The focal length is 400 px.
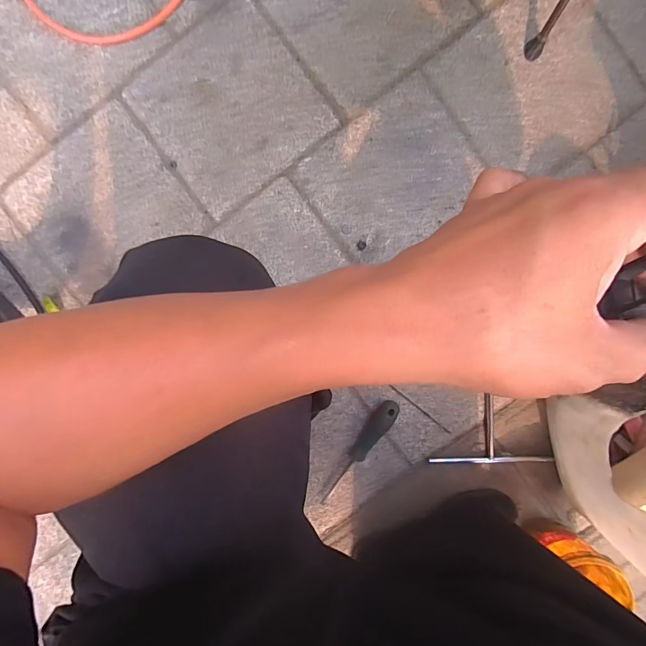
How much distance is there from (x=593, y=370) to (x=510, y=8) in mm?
656

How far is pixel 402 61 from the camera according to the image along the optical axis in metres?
0.593

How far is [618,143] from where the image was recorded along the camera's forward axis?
575mm

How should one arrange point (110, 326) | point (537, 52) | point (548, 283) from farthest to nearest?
point (537, 52), point (110, 326), point (548, 283)

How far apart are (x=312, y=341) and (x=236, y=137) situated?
0.566 meters

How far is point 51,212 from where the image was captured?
2.156 feet

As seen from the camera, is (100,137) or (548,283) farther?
(100,137)

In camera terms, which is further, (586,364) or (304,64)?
(304,64)

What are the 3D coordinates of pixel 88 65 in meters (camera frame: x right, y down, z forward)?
(-0.356, -0.391, 0.633)

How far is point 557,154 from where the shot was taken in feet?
1.923

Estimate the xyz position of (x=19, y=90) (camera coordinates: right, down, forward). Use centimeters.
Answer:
(-46.4, -35.7, 64.3)

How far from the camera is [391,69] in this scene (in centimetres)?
59.6

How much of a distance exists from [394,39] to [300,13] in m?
0.143

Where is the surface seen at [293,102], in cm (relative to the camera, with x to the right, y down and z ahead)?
(-4.3, -33.2, 61.1)

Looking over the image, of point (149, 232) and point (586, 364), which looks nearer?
point (586, 364)

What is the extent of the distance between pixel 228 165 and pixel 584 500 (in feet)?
2.300

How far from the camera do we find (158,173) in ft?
2.100

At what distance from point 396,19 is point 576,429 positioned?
2.078 ft

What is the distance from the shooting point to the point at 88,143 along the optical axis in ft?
2.109

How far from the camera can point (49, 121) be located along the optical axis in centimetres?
64.5

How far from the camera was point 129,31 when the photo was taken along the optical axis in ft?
2.047

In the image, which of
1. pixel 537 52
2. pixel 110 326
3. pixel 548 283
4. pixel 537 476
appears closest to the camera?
pixel 548 283

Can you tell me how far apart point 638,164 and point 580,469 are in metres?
0.459
